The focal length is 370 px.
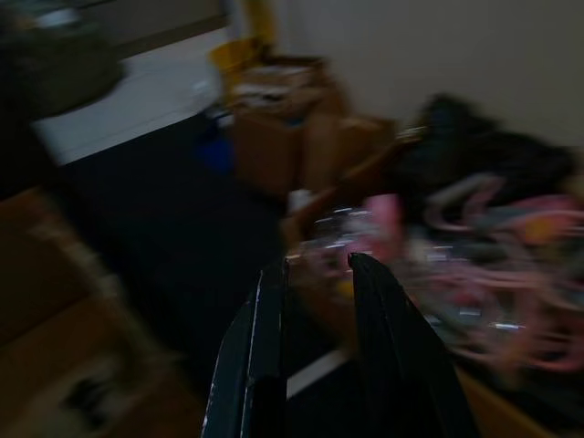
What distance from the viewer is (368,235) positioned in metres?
0.556

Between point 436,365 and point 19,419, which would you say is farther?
point 19,419

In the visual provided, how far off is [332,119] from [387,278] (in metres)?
0.853

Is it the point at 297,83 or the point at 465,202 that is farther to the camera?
the point at 297,83

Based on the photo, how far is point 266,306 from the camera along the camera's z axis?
84mm

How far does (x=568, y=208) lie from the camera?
508 millimetres

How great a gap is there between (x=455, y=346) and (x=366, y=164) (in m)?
0.384

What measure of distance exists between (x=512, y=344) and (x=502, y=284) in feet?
0.256

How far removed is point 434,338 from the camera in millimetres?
79

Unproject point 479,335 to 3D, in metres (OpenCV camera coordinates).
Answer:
(0.236, 0.151, 0.468)

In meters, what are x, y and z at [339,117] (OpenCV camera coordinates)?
(0.120, -0.248, 0.936)

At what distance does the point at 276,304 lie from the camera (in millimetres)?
85

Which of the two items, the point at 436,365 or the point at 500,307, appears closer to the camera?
the point at 436,365

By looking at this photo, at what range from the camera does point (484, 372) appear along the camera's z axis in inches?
17.97

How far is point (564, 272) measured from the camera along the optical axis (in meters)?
0.489

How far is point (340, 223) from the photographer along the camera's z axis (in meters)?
0.589

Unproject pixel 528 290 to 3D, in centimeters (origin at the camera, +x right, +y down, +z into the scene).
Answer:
(30.6, 9.7, 48.0)

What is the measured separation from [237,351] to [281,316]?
1.3 centimetres

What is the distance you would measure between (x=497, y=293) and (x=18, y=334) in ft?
2.059

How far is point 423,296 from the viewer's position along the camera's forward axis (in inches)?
20.70

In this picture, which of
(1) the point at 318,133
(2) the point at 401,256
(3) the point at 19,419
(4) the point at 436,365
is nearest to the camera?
(4) the point at 436,365

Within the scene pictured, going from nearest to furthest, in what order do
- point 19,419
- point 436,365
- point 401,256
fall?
point 436,365 < point 19,419 < point 401,256

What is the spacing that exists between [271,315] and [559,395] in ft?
1.679
